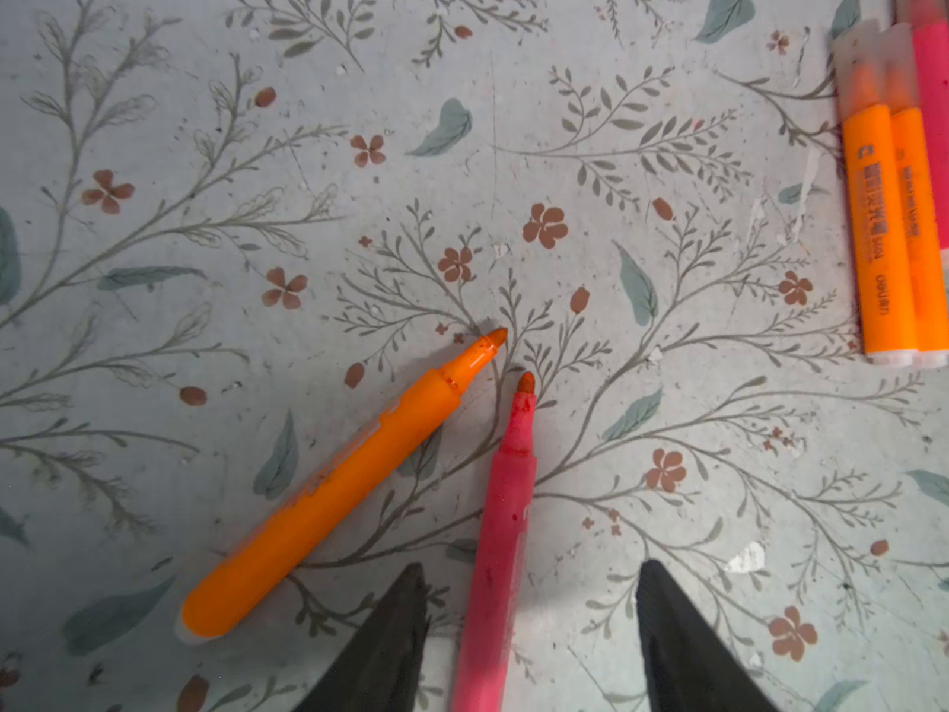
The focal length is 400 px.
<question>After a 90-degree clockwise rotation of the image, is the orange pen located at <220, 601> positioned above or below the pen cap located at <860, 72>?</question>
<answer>Above</answer>
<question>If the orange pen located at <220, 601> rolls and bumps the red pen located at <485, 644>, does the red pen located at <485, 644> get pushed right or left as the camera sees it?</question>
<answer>Right</answer>
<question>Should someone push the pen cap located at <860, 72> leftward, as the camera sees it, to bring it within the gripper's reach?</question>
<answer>Yes</answer>
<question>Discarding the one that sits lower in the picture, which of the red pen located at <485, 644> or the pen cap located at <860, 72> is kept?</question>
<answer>The pen cap</answer>
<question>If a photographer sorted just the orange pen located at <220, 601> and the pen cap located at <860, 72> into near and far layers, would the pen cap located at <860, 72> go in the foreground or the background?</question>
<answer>The background</answer>
